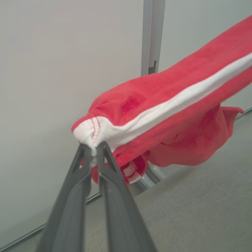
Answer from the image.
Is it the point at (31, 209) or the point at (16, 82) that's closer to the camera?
point at (16, 82)
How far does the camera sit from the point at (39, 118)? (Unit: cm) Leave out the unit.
35.0
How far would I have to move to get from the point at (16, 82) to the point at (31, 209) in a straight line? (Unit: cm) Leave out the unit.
36.9
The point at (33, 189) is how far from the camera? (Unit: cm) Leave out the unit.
42.2
